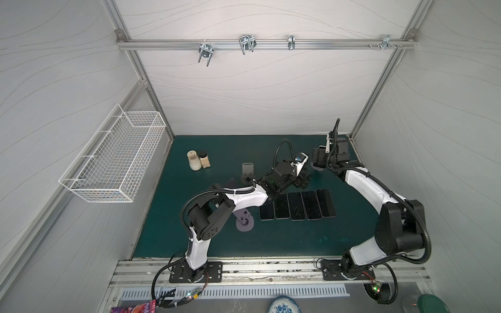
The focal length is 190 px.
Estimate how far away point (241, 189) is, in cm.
59.2
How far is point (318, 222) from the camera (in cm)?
88.5
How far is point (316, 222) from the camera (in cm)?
87.8
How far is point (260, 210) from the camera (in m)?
0.912
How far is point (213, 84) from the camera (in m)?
0.983
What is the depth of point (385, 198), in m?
0.492
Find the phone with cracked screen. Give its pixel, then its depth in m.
(310, 199), 0.953 m
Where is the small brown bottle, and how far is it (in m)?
(203, 157), 1.010 m
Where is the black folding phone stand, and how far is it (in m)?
(279, 169), 0.676 m
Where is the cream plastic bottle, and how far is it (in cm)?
(195, 164), 105.3 cm
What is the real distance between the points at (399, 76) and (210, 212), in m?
1.027
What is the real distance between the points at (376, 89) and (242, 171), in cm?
82.5
